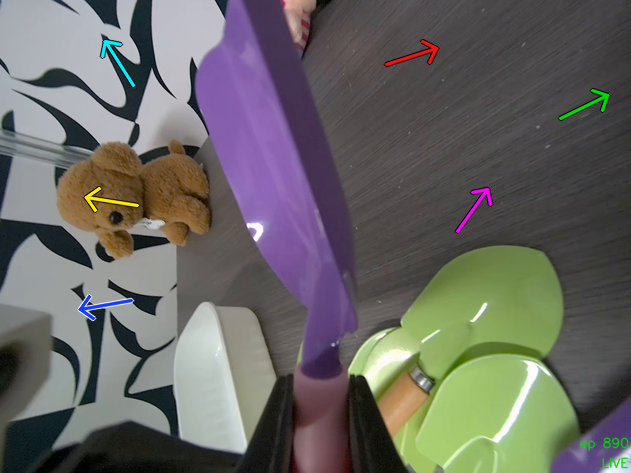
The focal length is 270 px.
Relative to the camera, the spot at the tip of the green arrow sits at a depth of 14.2 centimetres.
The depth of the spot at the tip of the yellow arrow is 41.9 centimetres.
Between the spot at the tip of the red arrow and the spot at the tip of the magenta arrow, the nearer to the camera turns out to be the spot at the tip of the magenta arrow.
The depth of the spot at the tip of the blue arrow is 55.1 centimetres.
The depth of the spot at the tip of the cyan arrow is 44.3 centimetres.
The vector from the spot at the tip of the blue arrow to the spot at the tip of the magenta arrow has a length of 71.8 centimetres.
